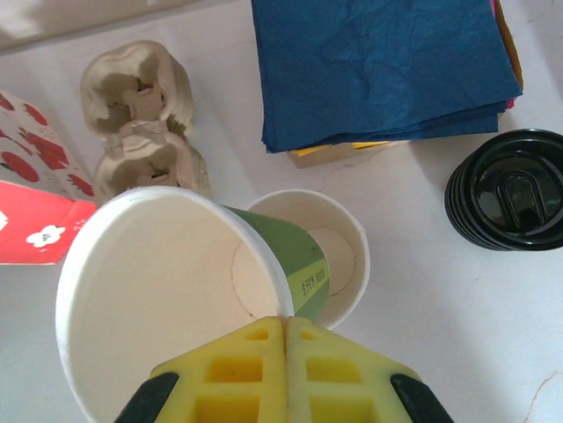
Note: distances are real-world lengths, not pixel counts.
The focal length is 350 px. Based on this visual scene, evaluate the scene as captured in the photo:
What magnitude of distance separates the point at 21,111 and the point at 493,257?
0.576 m

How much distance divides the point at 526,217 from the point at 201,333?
24.8 centimetres

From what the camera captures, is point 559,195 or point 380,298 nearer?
point 559,195

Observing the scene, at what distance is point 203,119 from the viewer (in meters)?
0.421

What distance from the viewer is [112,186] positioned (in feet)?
1.152

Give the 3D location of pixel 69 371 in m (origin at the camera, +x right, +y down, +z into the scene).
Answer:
(-0.072, 0.054, 0.117)

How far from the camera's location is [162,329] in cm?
14.9

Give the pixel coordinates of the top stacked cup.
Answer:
(271, 242)

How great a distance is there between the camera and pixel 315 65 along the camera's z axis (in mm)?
321

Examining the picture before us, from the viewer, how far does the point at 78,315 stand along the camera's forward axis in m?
0.122

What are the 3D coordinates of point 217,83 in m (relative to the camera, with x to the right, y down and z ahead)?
(-0.076, -0.157, 0.423)

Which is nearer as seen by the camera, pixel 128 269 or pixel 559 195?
pixel 128 269

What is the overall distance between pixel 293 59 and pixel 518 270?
0.283m

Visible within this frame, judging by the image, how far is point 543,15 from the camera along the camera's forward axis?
1.117 ft

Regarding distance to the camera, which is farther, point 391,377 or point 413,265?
point 413,265

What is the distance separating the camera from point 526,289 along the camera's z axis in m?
0.304

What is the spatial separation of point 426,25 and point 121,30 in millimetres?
407

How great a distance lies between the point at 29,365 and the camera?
43.5 centimetres

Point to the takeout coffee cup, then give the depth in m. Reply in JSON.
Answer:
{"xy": [158, 291], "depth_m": 0.151}
